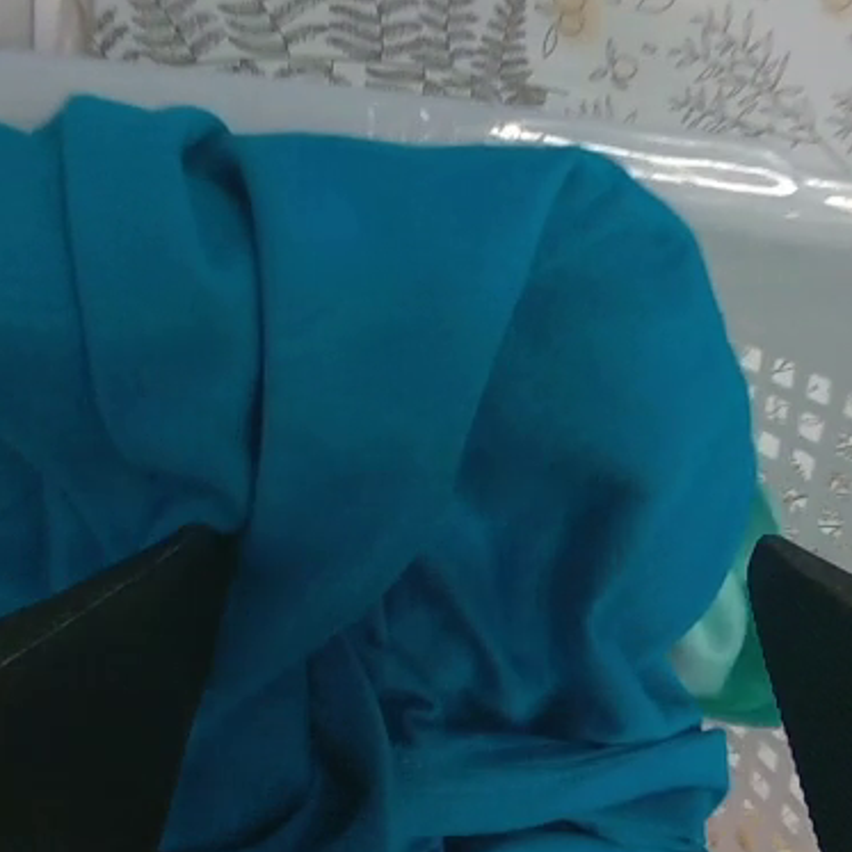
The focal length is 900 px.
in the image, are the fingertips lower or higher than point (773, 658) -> Higher.
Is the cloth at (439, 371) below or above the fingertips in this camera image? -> Above.
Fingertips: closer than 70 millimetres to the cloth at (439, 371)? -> Yes.
